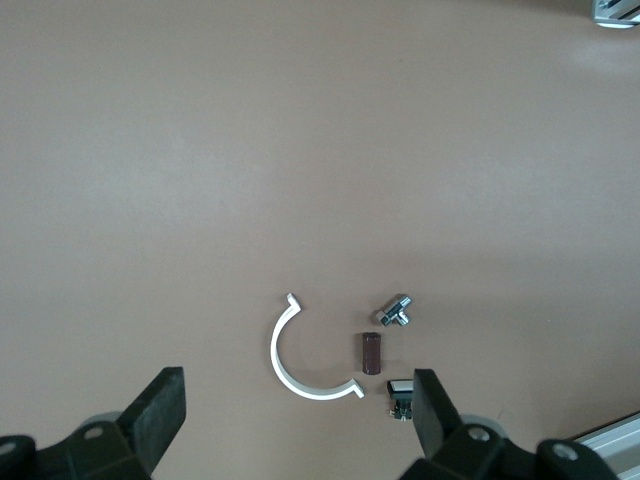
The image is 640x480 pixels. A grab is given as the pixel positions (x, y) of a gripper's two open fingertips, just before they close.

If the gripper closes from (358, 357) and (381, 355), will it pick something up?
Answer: Yes

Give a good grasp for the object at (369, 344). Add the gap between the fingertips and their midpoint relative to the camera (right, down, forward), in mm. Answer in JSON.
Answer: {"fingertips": [[355, 352], [383, 351]], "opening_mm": 46, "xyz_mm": [75, 173, 622]}

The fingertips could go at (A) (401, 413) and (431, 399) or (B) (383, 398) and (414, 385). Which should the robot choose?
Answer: B

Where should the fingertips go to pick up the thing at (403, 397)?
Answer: [[378, 396], [414, 395]]

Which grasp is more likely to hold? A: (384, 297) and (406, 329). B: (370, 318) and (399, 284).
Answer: A

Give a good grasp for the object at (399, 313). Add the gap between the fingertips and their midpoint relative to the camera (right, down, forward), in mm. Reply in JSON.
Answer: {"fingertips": [[386, 299], [407, 326]], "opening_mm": 56, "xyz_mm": [118, 109, 621]}

